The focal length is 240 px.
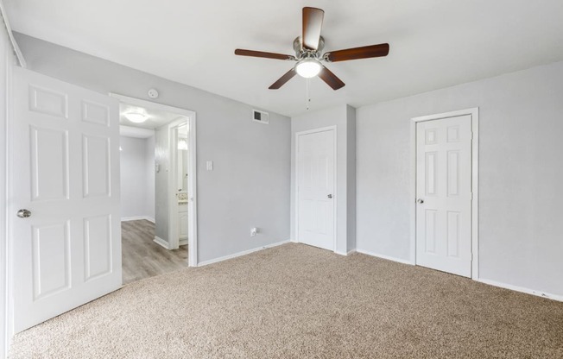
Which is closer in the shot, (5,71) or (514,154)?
(5,71)

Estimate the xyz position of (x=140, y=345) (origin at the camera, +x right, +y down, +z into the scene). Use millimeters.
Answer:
(-1012, 1191, 1696)

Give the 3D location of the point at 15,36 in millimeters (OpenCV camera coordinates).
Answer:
(-2223, -1197, 1982)

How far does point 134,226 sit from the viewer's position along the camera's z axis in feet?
19.1

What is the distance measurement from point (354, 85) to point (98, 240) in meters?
3.30

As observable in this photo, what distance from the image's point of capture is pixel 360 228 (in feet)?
12.7

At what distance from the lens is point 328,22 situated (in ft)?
5.94

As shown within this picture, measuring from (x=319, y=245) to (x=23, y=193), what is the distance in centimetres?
364

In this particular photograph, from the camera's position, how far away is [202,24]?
187 centimetres

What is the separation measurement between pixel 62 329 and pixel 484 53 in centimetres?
438

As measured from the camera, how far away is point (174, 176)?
4.09 m

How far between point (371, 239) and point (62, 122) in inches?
158

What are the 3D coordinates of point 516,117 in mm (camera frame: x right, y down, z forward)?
(2599, -682, 2615)

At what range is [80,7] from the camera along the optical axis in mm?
1706

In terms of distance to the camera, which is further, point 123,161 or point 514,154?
point 123,161

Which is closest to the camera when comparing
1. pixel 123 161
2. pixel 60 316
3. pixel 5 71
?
pixel 5 71

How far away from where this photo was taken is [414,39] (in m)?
2.02

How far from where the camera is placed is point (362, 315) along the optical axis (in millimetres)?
2084

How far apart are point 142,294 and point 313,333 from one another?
69.9 inches

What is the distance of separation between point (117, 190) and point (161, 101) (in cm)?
116

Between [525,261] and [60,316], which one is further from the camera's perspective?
[525,261]

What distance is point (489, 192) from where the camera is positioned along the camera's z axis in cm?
278

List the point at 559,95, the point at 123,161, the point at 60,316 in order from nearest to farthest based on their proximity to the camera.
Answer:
the point at 60,316
the point at 559,95
the point at 123,161
